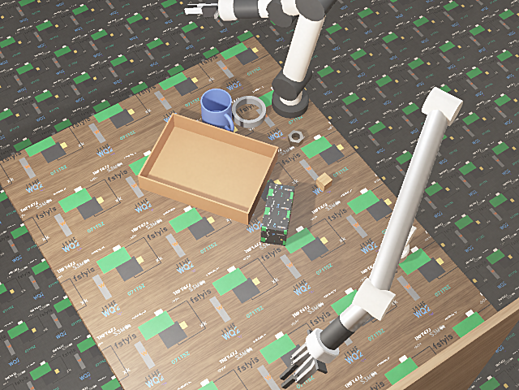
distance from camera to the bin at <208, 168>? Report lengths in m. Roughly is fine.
around 2.2 m
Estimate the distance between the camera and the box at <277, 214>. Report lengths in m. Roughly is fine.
around 2.0 m
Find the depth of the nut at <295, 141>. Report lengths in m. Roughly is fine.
around 2.2 m
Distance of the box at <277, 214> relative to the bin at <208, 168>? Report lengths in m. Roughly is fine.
around 0.3 m
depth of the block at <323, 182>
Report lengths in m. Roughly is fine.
around 2.1 m
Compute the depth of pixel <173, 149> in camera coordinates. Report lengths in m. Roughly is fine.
around 2.2 m
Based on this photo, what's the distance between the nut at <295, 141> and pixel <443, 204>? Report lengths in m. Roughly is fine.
around 0.9 m
